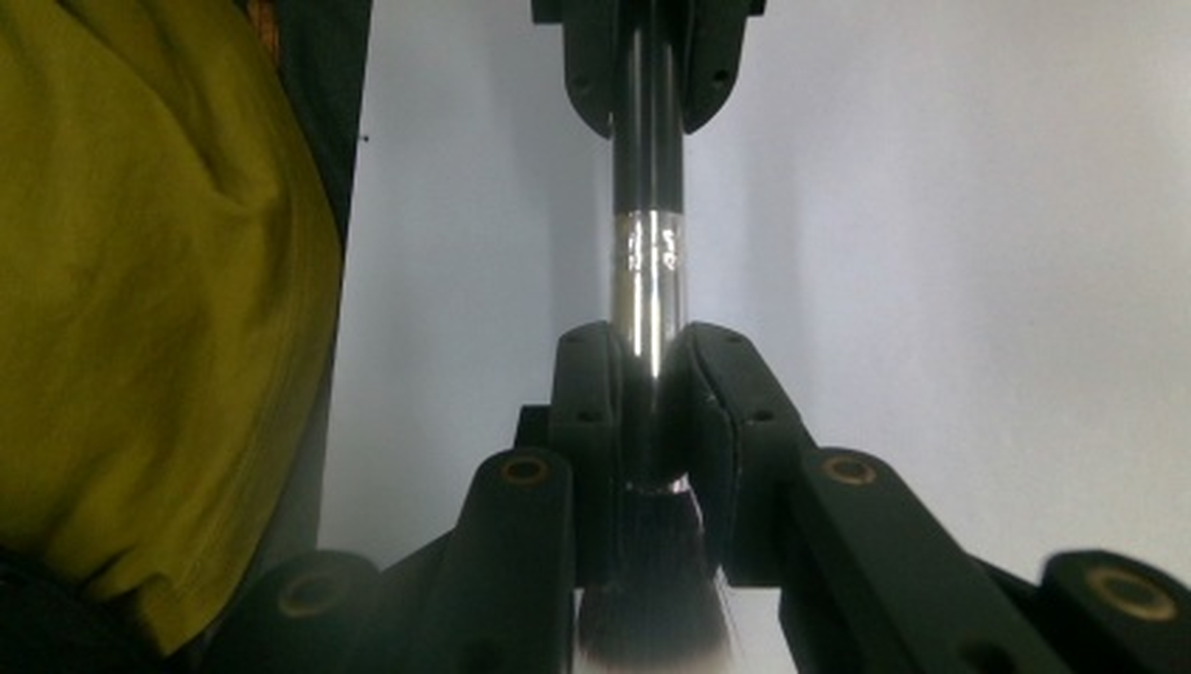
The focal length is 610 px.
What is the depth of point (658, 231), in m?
0.083
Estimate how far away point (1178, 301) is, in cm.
15.5
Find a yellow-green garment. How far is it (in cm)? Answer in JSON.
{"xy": [172, 245], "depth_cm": 22.7}
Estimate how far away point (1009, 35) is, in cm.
16.8
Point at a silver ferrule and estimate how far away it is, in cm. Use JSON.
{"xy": [650, 256], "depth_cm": 8.4}
